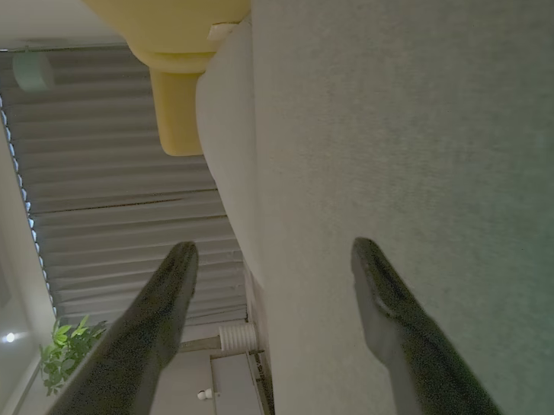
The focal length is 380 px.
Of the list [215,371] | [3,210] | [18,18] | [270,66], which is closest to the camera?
[270,66]

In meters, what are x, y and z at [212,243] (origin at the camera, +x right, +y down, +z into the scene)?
(-0.716, 0.402, 4.157)

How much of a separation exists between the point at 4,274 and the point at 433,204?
4.28m

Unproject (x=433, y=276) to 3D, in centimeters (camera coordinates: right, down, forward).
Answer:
(5.6, 2.4, 13.3)

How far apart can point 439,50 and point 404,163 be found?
0.130ft

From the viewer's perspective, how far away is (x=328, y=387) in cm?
23.7

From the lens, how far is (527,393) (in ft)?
0.34

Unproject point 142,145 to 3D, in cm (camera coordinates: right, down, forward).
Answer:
(-134.0, -61.9, 371.7)

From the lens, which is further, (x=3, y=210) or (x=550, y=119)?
(x=3, y=210)

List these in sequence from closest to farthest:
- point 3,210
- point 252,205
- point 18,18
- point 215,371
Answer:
point 252,205 < point 18,18 < point 215,371 < point 3,210

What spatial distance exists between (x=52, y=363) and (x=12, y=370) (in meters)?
0.56

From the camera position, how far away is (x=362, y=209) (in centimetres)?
17.2

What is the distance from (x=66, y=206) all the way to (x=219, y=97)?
10.945 ft

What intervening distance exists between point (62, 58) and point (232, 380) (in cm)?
319.3

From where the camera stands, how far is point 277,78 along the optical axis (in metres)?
0.28

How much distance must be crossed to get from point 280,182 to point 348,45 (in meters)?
0.14

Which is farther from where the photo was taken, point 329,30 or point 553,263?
point 329,30

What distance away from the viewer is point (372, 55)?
0.15 metres

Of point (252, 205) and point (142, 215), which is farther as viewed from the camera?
point (142, 215)

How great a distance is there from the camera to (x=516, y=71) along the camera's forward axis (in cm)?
9.6

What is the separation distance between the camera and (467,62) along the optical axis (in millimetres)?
110

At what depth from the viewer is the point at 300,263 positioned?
26.1cm

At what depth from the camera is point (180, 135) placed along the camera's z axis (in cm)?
290.8
